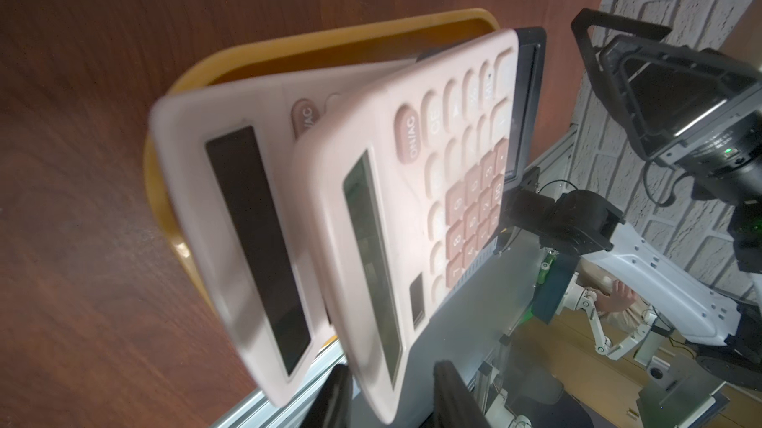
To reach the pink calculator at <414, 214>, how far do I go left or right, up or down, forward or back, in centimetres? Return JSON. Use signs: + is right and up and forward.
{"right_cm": 1, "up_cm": 4, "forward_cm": 3}
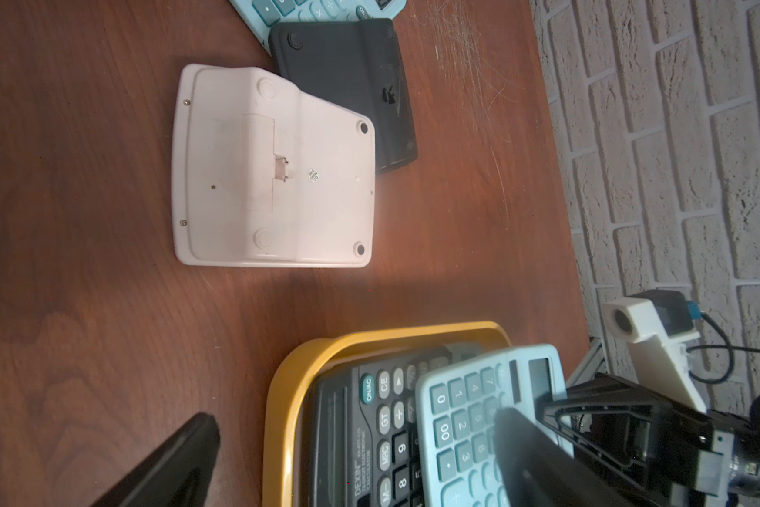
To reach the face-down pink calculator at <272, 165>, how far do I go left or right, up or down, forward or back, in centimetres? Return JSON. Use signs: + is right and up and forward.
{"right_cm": -5, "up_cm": 5, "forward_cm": 13}
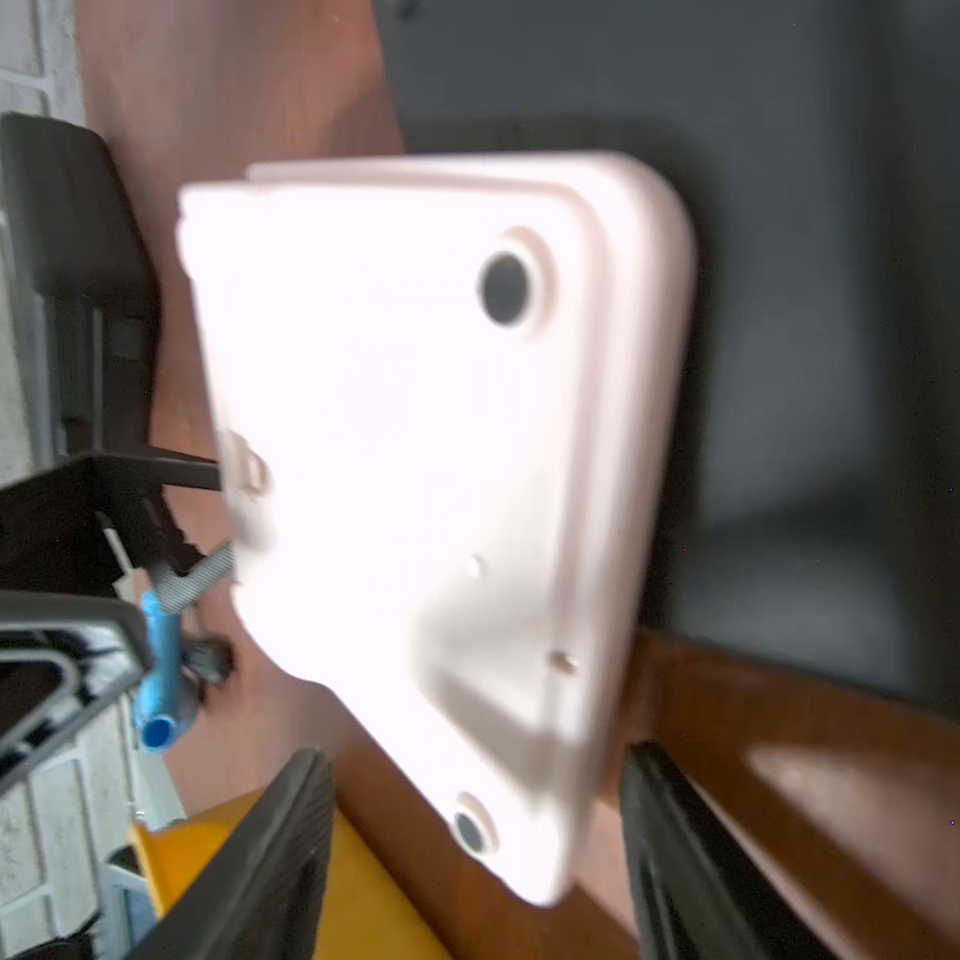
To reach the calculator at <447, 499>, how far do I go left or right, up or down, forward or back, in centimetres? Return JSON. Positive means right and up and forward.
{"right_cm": -1, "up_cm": 4, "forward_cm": 2}
